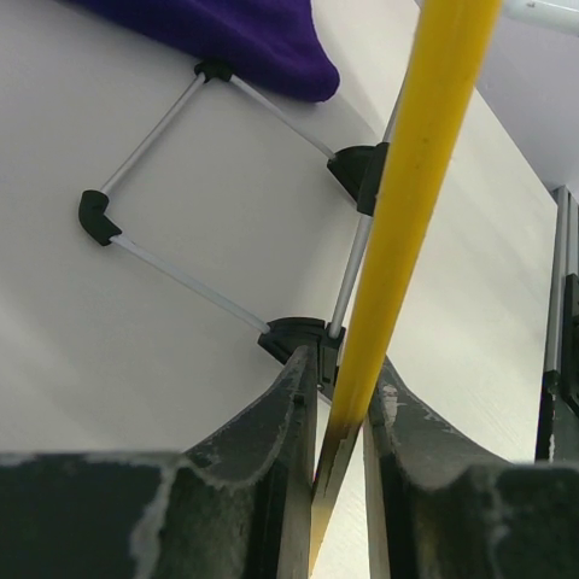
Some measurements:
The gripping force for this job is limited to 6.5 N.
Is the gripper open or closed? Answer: Closed around the yellow pole
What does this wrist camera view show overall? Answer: Dark gripper fingers are at the bottom of the view, with a yellow pole running up from between them. Behind it is a pale surface with a thin grey rod frame that has black plastic corners. A piece of purple fabric lies at the top left.
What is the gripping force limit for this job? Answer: The gripping force limit is 6.5 N.
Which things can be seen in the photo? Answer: A yellow pole, a grey rod frame with black corner pieces, purple fabric, a pale surface and dark gripper fingers are in view.
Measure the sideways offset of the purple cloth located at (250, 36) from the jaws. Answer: Left 5.7 cm.
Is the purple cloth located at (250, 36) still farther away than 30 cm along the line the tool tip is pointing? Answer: No.
